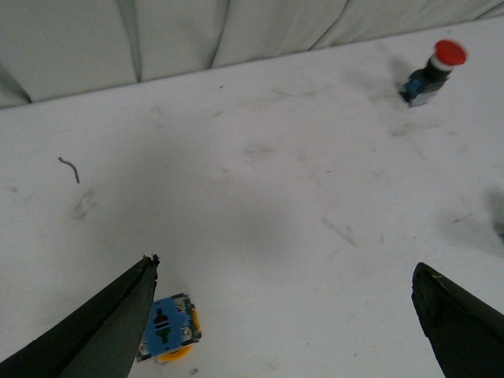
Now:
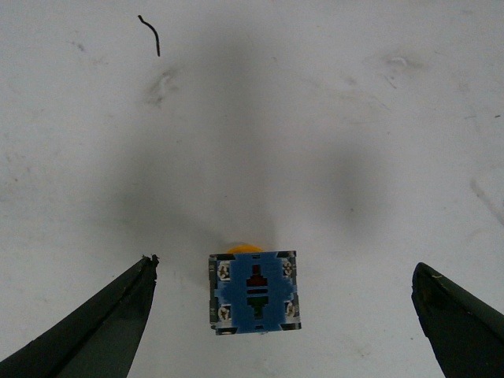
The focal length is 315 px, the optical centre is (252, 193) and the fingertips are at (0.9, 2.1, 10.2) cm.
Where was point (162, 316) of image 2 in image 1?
out of view
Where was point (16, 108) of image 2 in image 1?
out of view
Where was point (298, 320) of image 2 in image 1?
[195, 338]
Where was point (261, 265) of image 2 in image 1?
[162, 307]
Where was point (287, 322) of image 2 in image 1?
[185, 340]
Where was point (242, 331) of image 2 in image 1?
[155, 354]
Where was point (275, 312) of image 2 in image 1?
[176, 336]
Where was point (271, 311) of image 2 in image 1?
[173, 336]
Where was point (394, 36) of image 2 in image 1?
[248, 135]
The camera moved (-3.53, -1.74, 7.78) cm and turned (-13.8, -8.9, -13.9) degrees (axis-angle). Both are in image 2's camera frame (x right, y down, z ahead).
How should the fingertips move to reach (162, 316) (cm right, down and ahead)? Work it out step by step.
Match in image 1: out of view, so can't triangulate
Depth: about 18.0 cm
Right of the camera = (x - centre x) * depth / focal length = (162 - 252) * 18.0 / 315 = -5.1 cm
Down from the camera = (y - centre y) * depth / focal length = (316 - 193) * 18.0 / 315 = 7.0 cm
Offset = (right, down, depth) - fingertips = (-5.1, 7.0, 18.0) - (0.9, 2.1, 10.2) = (-6.0, 4.9, 7.8) cm
Between the fingers? no
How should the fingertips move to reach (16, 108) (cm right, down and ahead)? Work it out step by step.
Match in image 1: out of view, so can't triangulate
Depth: about 19.6 cm
Right of the camera: about -14.9 cm
Down from the camera: about -5.4 cm
Offset = (right, down, depth) - fingertips = (-14.9, -5.4, 19.6) - (0.9, 2.1, 10.2) = (-15.8, -7.5, 9.4) cm
Between the fingers? no
